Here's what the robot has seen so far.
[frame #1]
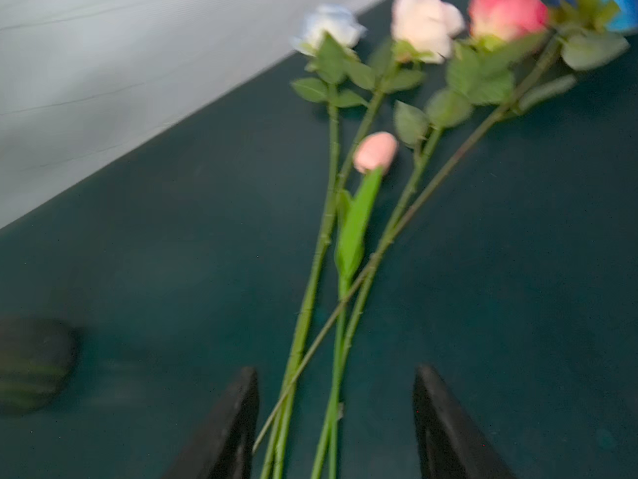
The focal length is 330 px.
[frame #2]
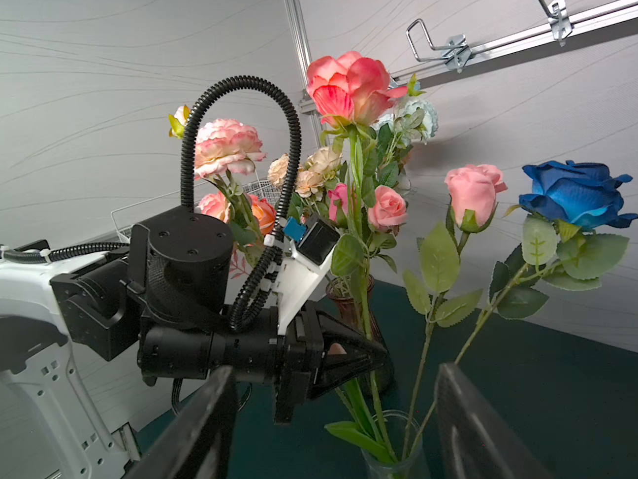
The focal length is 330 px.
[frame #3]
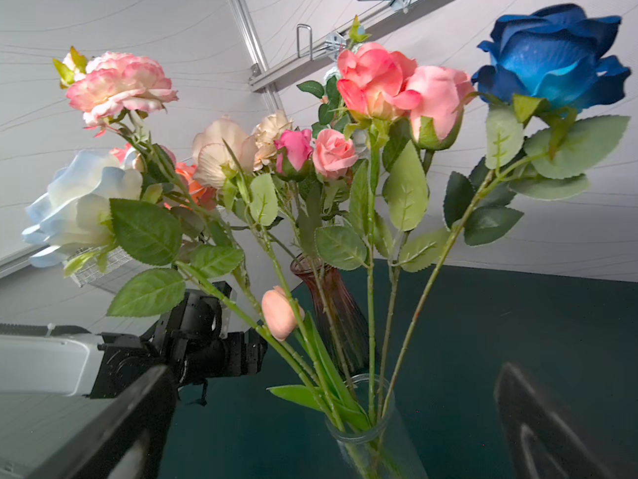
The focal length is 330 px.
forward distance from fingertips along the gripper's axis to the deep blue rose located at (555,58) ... 12.6 cm
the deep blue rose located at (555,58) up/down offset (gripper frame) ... up: 7.2 cm
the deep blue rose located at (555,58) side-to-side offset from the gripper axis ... right: 12.0 cm
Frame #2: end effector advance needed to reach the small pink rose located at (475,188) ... 21.8 cm
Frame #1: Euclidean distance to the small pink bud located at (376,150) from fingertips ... 27.1 cm
